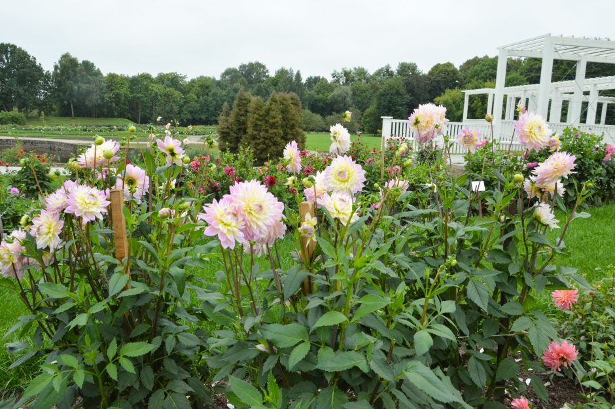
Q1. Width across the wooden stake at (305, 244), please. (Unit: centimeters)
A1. about 4.6 cm

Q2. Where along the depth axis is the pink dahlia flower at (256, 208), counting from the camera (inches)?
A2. about 72.1 in

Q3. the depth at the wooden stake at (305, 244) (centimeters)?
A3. about 194.6 cm

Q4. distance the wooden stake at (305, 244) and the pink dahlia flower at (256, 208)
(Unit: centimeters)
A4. about 22.5 cm

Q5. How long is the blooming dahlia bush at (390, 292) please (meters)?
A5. about 1.237 m

